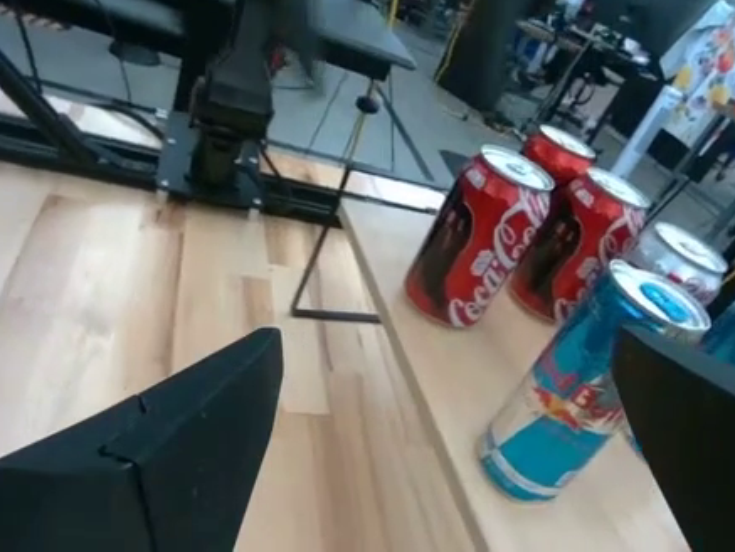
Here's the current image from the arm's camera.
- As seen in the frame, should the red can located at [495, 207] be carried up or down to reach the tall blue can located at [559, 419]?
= down
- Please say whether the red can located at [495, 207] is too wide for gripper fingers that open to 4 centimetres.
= Yes.
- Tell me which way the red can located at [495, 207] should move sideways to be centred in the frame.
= left
